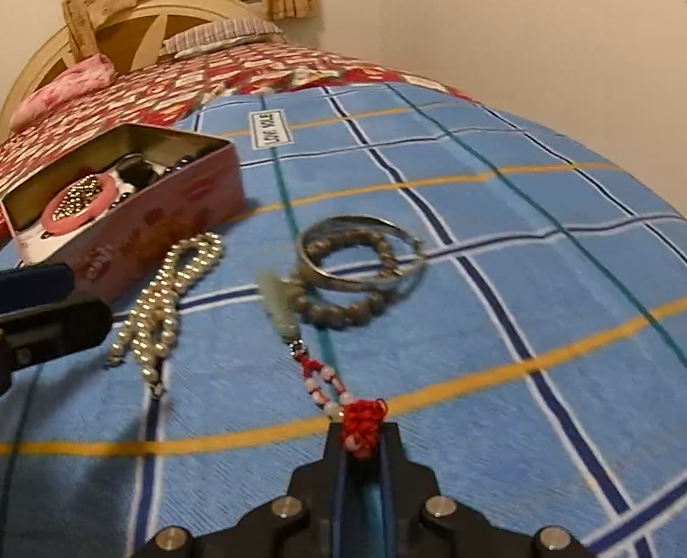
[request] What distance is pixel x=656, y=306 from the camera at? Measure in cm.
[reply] 14.6 cm
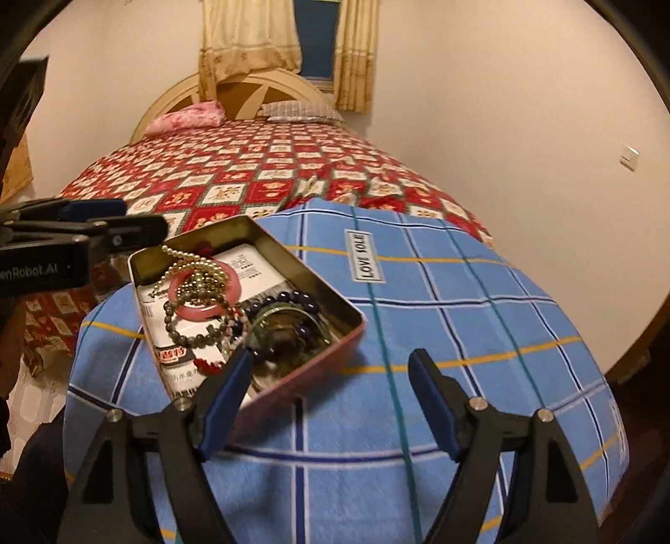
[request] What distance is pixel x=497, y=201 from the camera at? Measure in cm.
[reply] 119.8 cm
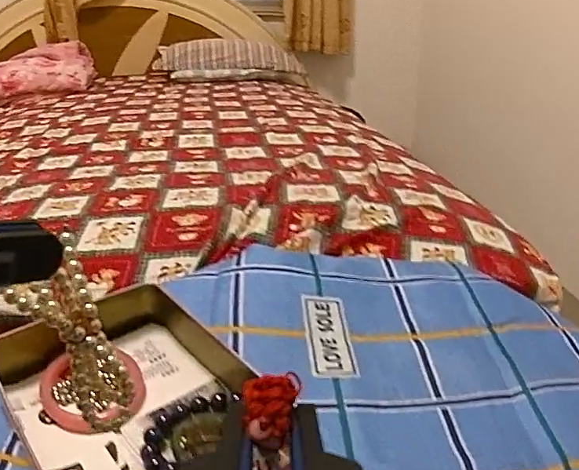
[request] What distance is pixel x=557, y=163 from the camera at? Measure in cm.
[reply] 149.1 cm
